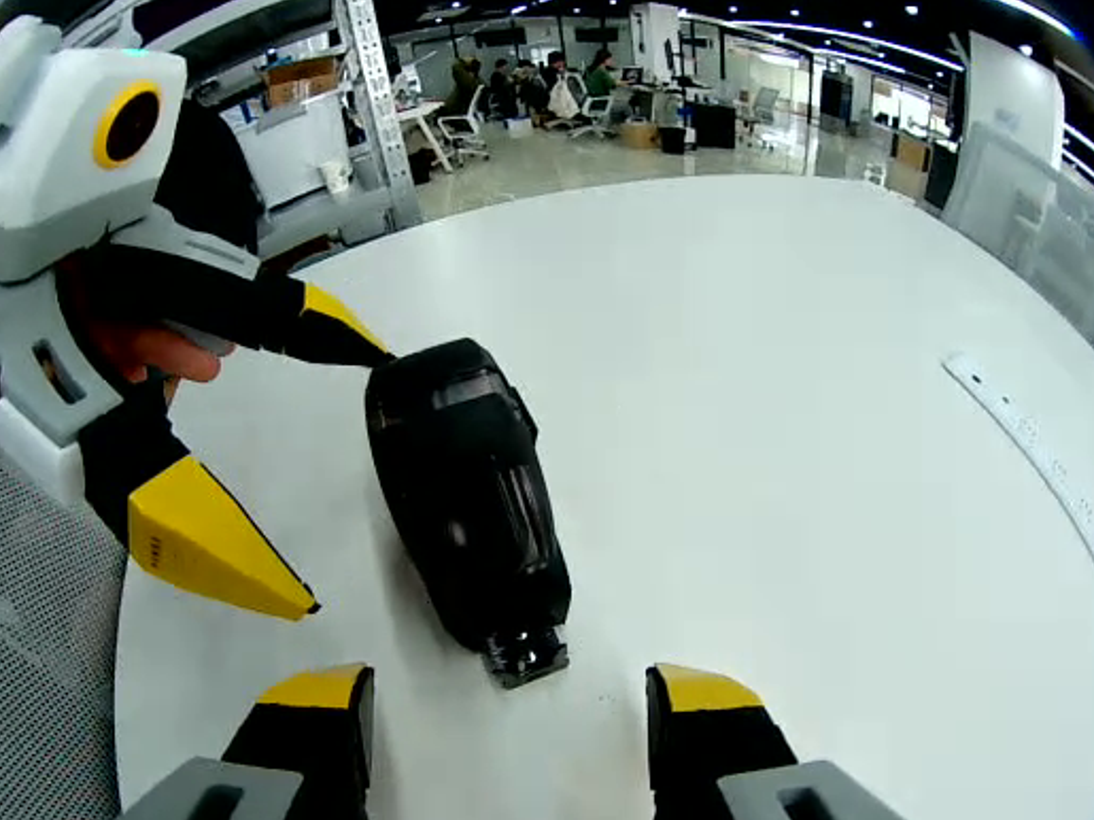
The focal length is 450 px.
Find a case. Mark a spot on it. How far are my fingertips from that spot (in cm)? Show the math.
Where the fingertips would meet: at (510, 666), depth ≈ 12.5 cm
Case: at (470, 491), depth ≈ 12.0 cm
Ahead = object depth − fingertip depth = 12.0 − 12.5 = -0.5 cm
Right of the fingertips ≈ -1.1 cm
Down from the fingertips ≈ -5.3 cm
Total distance = √(ahead² + right² + down²) = √((-0.5)² + (-1.1)² + (-5.3)²) = 5.4 cm
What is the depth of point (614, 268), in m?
0.330
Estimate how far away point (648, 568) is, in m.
0.168
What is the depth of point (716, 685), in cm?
8.7
